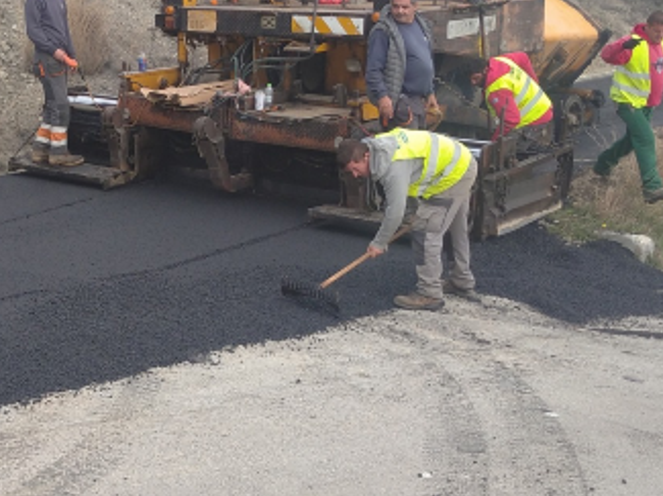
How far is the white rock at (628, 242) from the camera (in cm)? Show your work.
Edges: (601, 232), (652, 260)
Real size ≈ 39.5 cm
Size in pixels = √((652 - 601)² + (260 - 232)²) = 58 px
Focal length ≈ 1300 px
Depth = focal length × real size / size in pixels = 1300 × 39.5 / 58 = 885.3 cm
